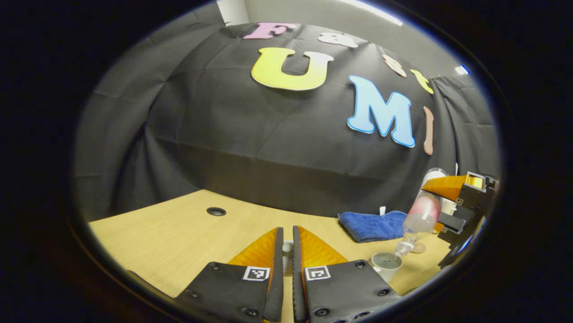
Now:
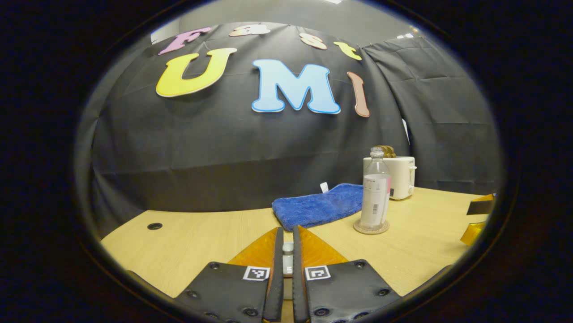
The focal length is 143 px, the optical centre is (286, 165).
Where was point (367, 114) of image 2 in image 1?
[431, 152]
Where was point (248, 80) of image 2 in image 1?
[343, 93]
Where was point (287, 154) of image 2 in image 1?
[366, 173]
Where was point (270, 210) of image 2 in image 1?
[336, 220]
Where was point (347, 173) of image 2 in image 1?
[402, 203]
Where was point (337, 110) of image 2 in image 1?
[412, 144]
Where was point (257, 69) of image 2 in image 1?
[352, 85]
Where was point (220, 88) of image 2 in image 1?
[318, 93]
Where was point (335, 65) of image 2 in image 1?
[414, 97]
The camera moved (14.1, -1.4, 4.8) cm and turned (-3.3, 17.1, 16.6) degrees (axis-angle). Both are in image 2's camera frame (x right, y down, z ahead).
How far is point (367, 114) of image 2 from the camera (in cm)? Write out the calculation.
In image 1: (431, 152)
Lens distortion: too large to triangulate
Estimated depth ≈ 61.5 cm
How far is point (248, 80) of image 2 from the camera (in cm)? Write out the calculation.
In image 1: (343, 93)
Lens distortion: too large to triangulate
Estimated depth ≈ 45.1 cm
